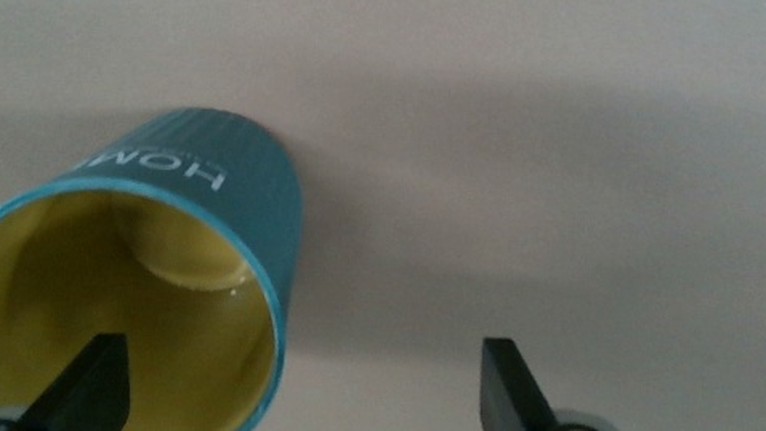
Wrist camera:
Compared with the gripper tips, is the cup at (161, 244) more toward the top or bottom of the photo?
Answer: top
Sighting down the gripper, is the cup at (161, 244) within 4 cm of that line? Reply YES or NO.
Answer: NO
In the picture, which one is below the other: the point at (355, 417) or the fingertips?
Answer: the point at (355, 417)
